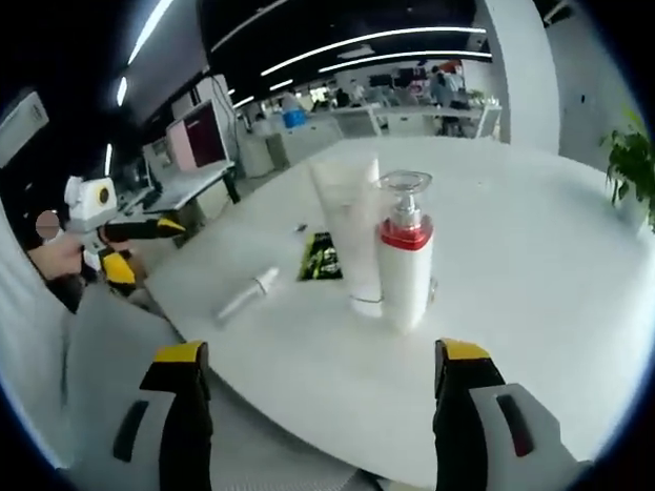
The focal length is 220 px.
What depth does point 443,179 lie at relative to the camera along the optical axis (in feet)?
1.69

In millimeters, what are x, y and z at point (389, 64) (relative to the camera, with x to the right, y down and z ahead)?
(1388, -3948, 3540)

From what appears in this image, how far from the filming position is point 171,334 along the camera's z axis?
11.48 inches

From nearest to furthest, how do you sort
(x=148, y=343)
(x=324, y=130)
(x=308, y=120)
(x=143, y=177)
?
1. (x=148, y=343)
2. (x=143, y=177)
3. (x=324, y=130)
4. (x=308, y=120)

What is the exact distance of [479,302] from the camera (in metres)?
0.23

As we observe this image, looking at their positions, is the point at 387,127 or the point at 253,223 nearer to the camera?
the point at 253,223

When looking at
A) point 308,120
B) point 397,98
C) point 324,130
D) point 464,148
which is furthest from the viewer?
point 397,98

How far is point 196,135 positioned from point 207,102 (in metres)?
0.14

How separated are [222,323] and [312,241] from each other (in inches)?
8.51

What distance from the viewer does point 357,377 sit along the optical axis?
198mm

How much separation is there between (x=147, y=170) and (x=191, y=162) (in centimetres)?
77.1

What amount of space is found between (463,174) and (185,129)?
3.093 ft

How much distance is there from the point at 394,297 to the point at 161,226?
0.33 meters

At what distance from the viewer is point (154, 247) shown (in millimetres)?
1482

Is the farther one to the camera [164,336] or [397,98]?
[397,98]

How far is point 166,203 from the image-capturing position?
559 millimetres

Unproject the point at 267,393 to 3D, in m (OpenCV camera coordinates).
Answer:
(-0.065, 0.163, 0.199)

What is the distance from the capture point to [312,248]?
1.298 feet

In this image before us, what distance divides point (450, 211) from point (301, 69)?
18.877 ft

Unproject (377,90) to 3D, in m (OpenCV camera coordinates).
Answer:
(1.154, -3.461, 4.034)

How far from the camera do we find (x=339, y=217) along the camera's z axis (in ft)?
0.62

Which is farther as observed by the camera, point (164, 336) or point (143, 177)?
point (143, 177)

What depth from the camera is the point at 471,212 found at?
0.37 meters
